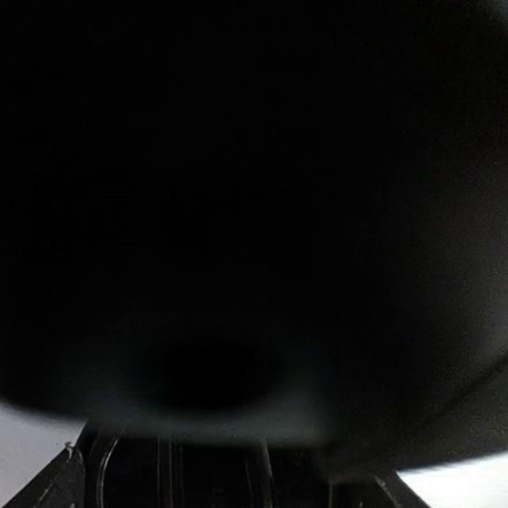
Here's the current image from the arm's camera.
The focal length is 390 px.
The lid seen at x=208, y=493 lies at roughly 92 millimetres from the camera.
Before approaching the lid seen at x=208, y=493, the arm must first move 3 millimetres to the left and 6 millimetres down.
